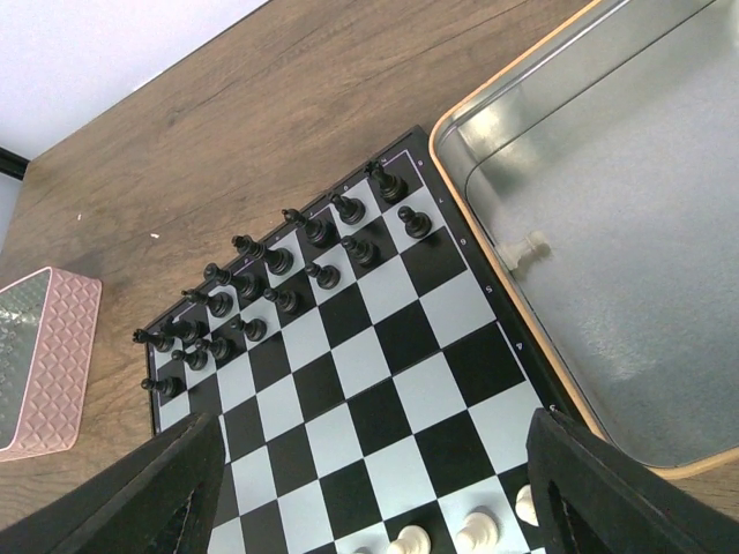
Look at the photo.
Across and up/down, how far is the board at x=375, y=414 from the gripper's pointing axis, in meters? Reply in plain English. The in-plane displacement from the gripper axis to the board at x=375, y=414 amounts to 0.001 meters to the right and 0.099 meters down.
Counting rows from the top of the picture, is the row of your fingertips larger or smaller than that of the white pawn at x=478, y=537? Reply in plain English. The row number is smaller for the fingertips.
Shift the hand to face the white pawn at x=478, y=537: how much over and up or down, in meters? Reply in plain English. Move 0.045 meters to the right and 0.107 meters down.
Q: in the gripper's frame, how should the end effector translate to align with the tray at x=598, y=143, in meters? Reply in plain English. Shift it 0.119 meters to the right and 0.035 meters up.
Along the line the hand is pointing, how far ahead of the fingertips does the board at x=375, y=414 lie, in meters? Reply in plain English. Around 0.117 meters forward.
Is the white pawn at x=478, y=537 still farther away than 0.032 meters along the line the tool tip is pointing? Yes.
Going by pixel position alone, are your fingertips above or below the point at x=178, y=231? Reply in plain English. The fingertips appear below the point at x=178, y=231 in the picture.
